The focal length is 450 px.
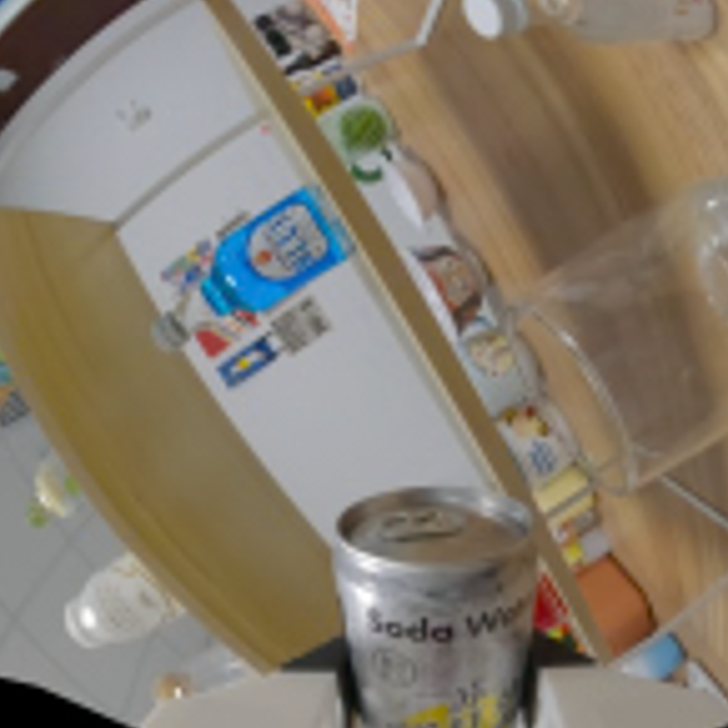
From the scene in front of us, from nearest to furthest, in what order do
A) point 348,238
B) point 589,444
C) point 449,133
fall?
point 589,444 → point 348,238 → point 449,133

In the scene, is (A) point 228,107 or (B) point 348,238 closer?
(B) point 348,238

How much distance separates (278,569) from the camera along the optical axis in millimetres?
282

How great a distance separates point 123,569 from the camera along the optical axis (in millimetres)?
210

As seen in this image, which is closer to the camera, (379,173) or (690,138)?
(690,138)

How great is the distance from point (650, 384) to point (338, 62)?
67.0 cm

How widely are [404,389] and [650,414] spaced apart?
200.3cm

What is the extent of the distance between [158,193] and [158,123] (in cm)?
203.4

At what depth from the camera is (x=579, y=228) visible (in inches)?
11.41

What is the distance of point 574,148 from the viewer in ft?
0.770

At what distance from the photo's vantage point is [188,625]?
187.0 centimetres

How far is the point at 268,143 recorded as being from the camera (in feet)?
6.003

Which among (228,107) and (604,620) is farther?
(228,107)

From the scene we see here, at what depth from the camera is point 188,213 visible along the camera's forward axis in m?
1.883

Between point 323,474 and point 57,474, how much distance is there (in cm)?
201.6

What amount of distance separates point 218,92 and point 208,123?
177 mm

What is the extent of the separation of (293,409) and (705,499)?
191.0 centimetres

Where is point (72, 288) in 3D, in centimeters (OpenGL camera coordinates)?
(-19.1, 5.5, -23.4)

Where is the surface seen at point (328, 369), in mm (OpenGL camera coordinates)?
(-166, -21, -2046)

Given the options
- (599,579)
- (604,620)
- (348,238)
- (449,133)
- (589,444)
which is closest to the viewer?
(589,444)

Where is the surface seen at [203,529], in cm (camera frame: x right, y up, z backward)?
(-9.8, -9.4, -23.6)

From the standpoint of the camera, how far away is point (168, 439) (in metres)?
0.261

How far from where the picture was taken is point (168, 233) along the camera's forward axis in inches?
74.66
